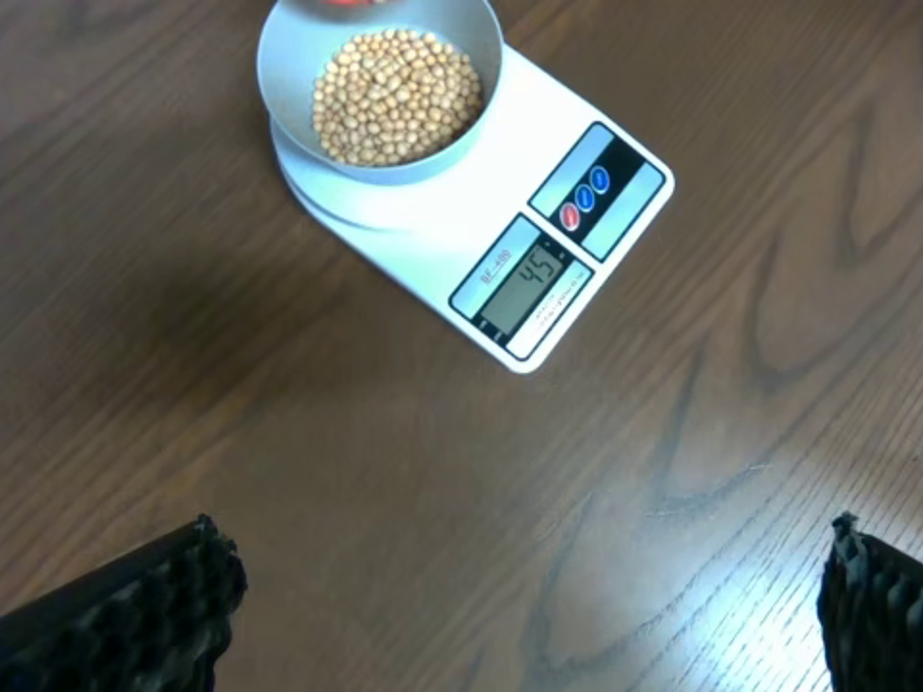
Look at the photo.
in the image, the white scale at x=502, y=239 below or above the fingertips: above
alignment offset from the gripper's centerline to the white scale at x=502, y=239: 0.018 m to the left and 0.030 m down
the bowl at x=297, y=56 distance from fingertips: 0.317 m
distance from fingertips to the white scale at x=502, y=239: 0.276 m
